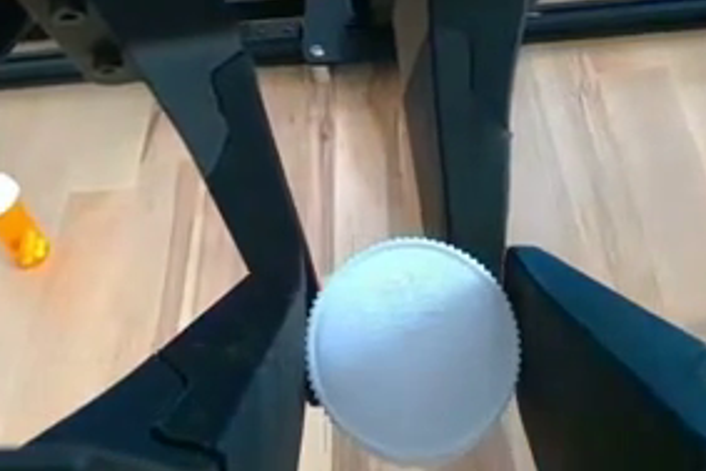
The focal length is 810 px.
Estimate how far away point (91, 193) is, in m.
0.52
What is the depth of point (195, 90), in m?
0.12
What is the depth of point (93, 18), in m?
0.13
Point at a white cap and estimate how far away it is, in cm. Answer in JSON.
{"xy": [410, 320], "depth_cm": 9.6}
